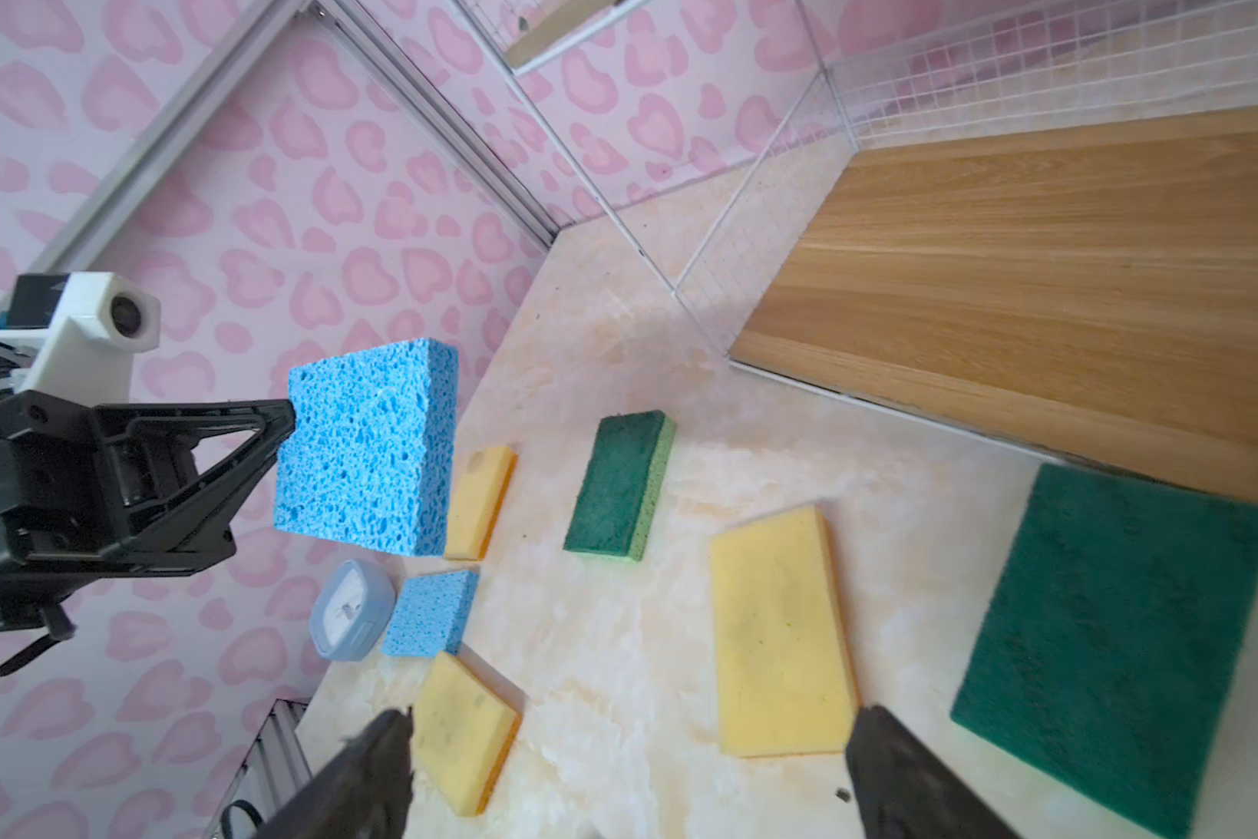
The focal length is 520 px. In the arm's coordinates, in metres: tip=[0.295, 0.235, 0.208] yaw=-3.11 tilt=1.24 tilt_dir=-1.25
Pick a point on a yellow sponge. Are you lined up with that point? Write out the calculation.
Yellow sponge: pixel (788, 692)
Going straight down, the gripper lands at: (920, 814)
Gap right in the picture ≈ -0.042 m
Gap up in the picture ≈ 0.048 m
Picture right, in the arm's axes = (cos(yaw), sin(yaw)) = (cos(-3.11), sin(-3.11)) = (-1.000, -0.032)
Picture up, in the arm's axes = (-sin(yaw), cos(yaw)) = (0.032, -1.000)
Move = gap right × picture right + gap up × picture up = -0.042 × (-1.000, -0.032) + 0.048 × (0.032, -1.000) = (0.044, -0.047) m
Goal = tip + move = (0.295, 0.235) + (0.044, -0.047) = (0.339, 0.188) m
Distance to move = √(0.044² + (-0.047)²) = 0.064 m
Lined up (within 0.02 m)? 0.064 ≥ 0.02, so no
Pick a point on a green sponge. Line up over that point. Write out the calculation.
Green sponge: pixel (1101, 669)
Going straight down, the gripper lands at: (920, 814)
Gap right in the picture ≈ 0.079 m
Gap up in the picture ≈ 0.037 m
Picture right, in the arm's axes = (cos(yaw), sin(yaw)) = (cos(-3.11), sin(-3.11)) = (-1.000, -0.032)
Picture up, in the arm's axes = (-sin(yaw), cos(yaw)) = (0.032, -1.000)
Move = gap right × picture right + gap up × picture up = 0.079 × (-1.000, -0.032) + 0.037 × (0.032, -1.000) = (-0.078, -0.040) m
Goal = tip + move = (0.295, 0.235) + (-0.078, -0.040) = (0.217, 0.195) m
Distance to move = √((-0.078)² + (-0.040)²) = 0.088 m
Lined up already (within 0.02 m)? 0.088 ≥ 0.02, so no
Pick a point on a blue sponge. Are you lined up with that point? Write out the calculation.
Blue sponge: pixel (368, 449)
Going straight down, the gripper lands at: (920, 814)
Gap right in the picture ≈ -0.123 m
Gap up in the picture ≈ 0.112 m
Picture right, in the arm's axes = (cos(yaw), sin(yaw)) = (cos(-3.11), sin(-3.11)) = (-1.000, -0.032)
Picture up, in the arm's axes = (-sin(yaw), cos(yaw)) = (0.032, -1.000)
Move = gap right × picture right + gap up × picture up = -0.123 × (-1.000, -0.032) + 0.112 × (0.032, -1.000) = (0.127, -0.108) m
Goal = tip + move = (0.295, 0.235) + (0.127, -0.108) = (0.422, 0.127) m
Distance to move = √(0.127² + (-0.108)²) = 0.167 m
Lined up (within 0.02 m)? 0.167 ≥ 0.02, so no
